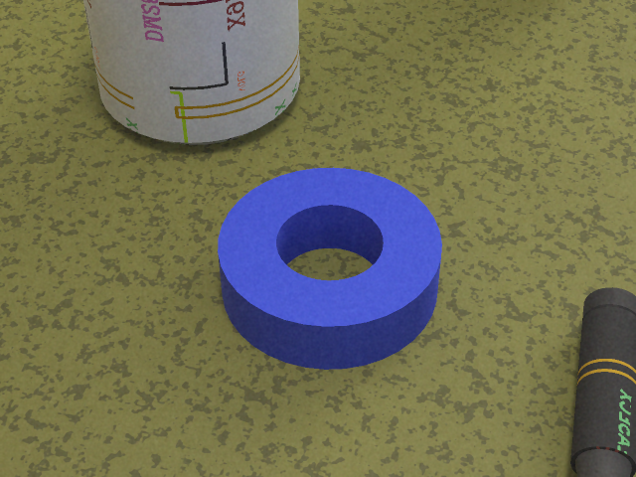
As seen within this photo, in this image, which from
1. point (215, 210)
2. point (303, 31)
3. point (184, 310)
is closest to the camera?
point (184, 310)

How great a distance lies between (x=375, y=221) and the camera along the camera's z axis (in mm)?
338

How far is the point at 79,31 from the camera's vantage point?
444 millimetres

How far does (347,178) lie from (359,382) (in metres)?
0.069

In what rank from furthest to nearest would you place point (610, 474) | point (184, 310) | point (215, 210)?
point (215, 210) → point (184, 310) → point (610, 474)

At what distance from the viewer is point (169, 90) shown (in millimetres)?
370

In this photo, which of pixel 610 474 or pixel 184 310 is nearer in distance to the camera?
pixel 610 474

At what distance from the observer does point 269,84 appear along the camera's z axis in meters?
0.383

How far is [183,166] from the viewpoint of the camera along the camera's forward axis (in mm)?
386

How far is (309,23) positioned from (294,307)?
0.560ft

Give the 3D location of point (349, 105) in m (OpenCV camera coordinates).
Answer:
(0.012, -0.049, 0.409)

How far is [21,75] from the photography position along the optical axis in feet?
1.391

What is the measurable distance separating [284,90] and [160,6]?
62mm

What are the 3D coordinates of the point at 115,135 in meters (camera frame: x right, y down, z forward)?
(-0.072, -0.037, 0.398)

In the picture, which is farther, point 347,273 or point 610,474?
point 347,273

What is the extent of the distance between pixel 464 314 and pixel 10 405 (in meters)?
0.135

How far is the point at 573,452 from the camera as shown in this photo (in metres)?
0.288

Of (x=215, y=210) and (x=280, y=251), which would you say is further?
(x=215, y=210)

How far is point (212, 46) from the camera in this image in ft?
1.177

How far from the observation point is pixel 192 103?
374mm

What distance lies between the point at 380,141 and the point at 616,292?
0.110m

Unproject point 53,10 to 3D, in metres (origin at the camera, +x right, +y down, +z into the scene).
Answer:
(-0.108, -0.093, 0.455)

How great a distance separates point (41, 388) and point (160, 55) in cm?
11.4
